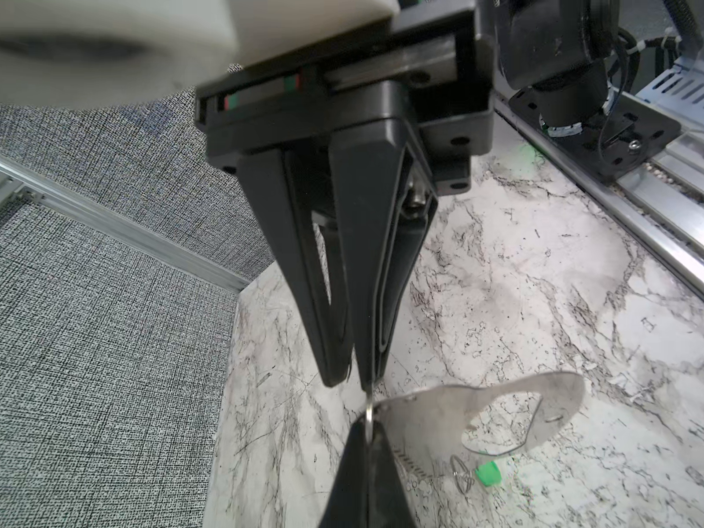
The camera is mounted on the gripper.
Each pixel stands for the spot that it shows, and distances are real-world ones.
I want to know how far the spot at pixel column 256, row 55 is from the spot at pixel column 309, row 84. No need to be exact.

Around 2 centimeters.

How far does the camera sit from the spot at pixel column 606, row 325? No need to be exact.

Roughly 24 centimeters.

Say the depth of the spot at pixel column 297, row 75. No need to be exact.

Maybe 9 centimeters.

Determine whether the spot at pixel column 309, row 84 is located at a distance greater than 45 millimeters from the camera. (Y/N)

Y

